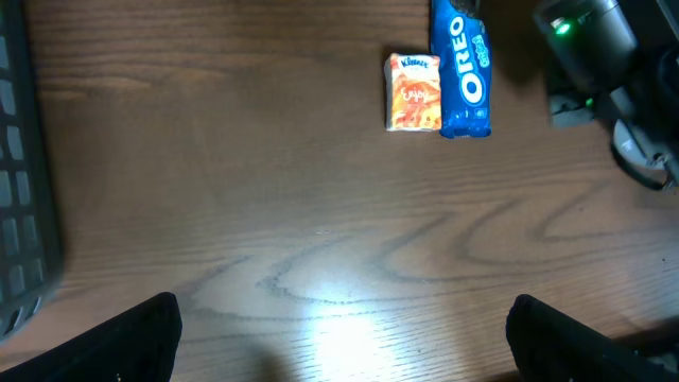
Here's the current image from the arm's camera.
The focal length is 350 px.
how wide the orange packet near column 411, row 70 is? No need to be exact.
56 mm

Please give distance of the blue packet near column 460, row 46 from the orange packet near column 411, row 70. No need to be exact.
56 mm

